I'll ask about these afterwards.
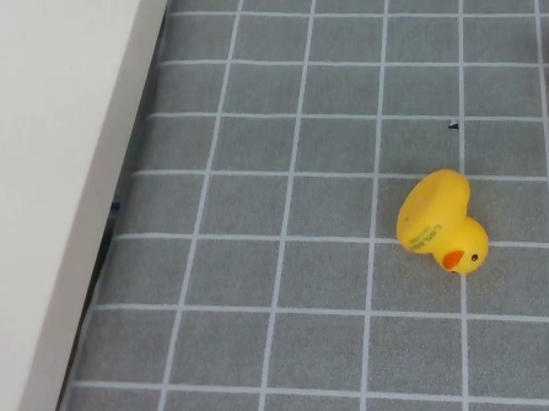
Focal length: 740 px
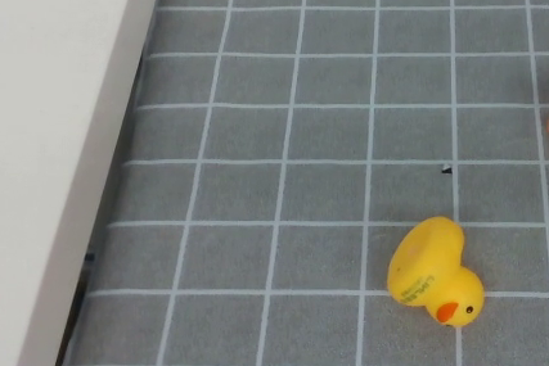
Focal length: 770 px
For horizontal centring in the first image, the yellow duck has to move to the left.
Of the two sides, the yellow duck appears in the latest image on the right.
